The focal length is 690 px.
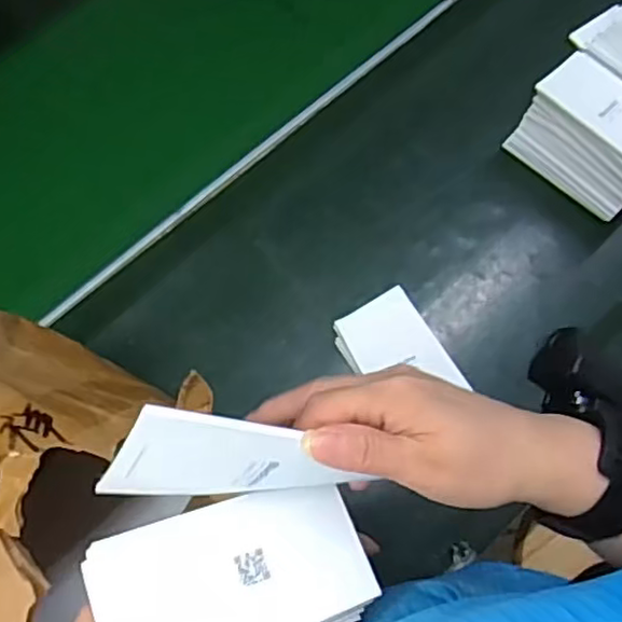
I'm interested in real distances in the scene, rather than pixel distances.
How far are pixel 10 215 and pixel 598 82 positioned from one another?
55.6cm

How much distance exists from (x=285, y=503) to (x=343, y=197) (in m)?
0.359

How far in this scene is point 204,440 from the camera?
11.15 inches

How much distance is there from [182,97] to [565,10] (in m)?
0.388

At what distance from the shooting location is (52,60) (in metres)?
0.763

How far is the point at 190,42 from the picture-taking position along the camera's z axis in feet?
2.525

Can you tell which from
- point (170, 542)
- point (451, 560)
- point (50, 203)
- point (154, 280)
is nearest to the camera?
point (170, 542)

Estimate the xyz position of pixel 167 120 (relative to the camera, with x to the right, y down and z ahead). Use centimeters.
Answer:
(-14.5, -19.5, 72.1)

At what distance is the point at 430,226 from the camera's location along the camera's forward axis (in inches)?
24.51

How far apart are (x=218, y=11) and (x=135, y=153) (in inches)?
7.96

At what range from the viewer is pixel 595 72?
585mm

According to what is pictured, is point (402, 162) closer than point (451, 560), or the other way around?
point (451, 560)

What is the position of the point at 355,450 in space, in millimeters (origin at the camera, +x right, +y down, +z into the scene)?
(18, 57, 282)

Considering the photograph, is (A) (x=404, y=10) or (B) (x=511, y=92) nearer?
(B) (x=511, y=92)

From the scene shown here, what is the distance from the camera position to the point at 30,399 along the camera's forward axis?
0.431 metres

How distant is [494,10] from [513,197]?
7.79 inches

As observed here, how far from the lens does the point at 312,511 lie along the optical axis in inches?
13.66

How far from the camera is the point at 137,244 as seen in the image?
2.134 feet

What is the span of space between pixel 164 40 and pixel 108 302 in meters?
0.326

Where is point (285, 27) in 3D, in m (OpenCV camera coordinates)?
(-0.027, -0.304, 0.752)

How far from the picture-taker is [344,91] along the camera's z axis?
68.3cm

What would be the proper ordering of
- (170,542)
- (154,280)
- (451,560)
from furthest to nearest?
(154,280), (451,560), (170,542)

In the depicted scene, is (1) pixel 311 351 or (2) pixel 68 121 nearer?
(1) pixel 311 351
